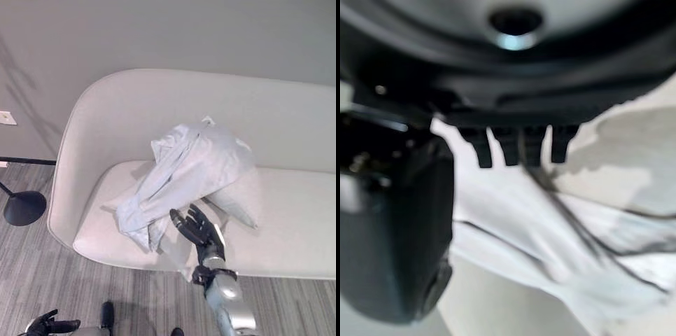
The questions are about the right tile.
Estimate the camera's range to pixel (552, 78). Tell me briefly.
The depth is 5.2 centimeters.
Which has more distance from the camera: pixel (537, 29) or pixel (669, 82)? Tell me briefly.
Pixel (669, 82) sits farther back.
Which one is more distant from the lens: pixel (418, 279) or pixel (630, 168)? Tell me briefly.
The more distant is pixel (630, 168).
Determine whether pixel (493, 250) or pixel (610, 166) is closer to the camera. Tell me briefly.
pixel (610, 166)
